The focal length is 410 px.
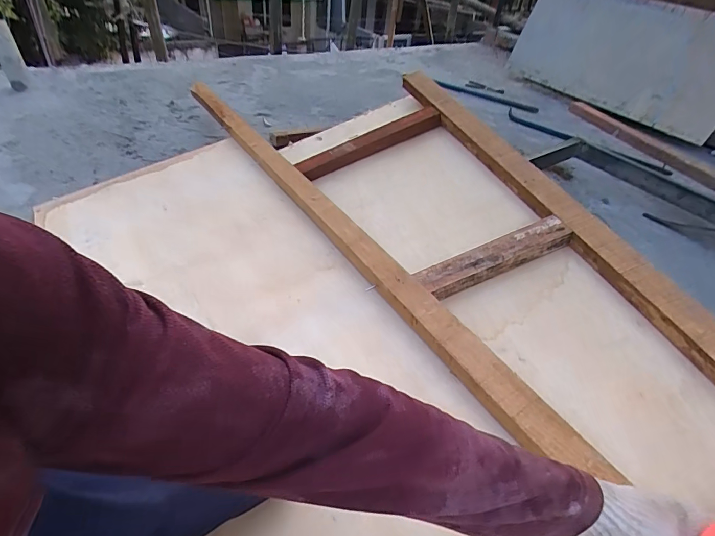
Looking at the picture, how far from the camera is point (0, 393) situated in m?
0.149

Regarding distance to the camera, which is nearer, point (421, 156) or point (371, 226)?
point (371, 226)

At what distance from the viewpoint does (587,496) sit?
1.039ft

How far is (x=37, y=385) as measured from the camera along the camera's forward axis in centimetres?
16.0

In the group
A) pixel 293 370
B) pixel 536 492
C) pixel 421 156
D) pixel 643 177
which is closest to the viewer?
pixel 293 370

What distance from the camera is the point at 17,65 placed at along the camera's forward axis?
1667 millimetres

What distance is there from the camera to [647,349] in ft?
2.100

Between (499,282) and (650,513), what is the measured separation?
0.490m

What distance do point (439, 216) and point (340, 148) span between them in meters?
0.386

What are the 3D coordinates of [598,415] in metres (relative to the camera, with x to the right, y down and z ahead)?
(0.358, 0.219, 0.595)

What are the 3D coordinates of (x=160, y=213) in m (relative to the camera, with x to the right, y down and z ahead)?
(-0.494, -0.137, 1.039)

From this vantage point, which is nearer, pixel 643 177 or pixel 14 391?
pixel 14 391

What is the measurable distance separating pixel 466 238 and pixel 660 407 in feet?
1.434

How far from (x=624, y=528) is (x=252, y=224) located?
0.833m

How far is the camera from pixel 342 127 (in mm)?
1223

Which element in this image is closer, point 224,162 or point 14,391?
point 14,391

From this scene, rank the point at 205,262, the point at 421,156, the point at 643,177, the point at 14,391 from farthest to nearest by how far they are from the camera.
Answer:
1. the point at 643,177
2. the point at 421,156
3. the point at 205,262
4. the point at 14,391

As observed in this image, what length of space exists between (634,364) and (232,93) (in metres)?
1.831

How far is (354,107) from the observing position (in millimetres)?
1864

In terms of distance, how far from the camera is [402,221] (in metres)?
0.914

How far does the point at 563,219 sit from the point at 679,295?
234mm

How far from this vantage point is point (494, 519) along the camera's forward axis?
0.313 metres

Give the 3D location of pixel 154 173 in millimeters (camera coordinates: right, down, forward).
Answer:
(-551, -256, 1128)
